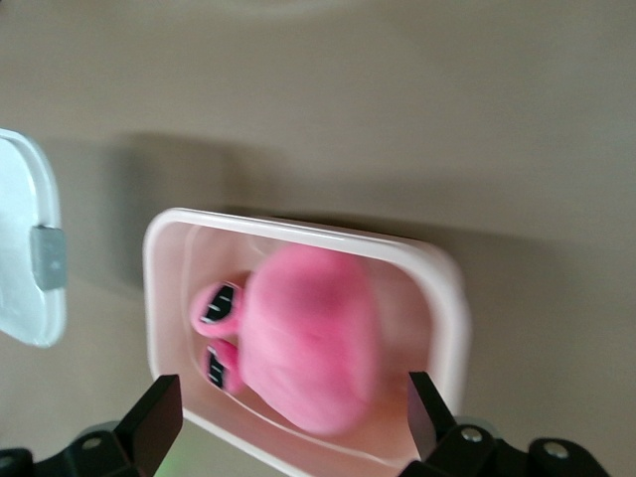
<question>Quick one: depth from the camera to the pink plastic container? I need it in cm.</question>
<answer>40.3 centimetres</answer>
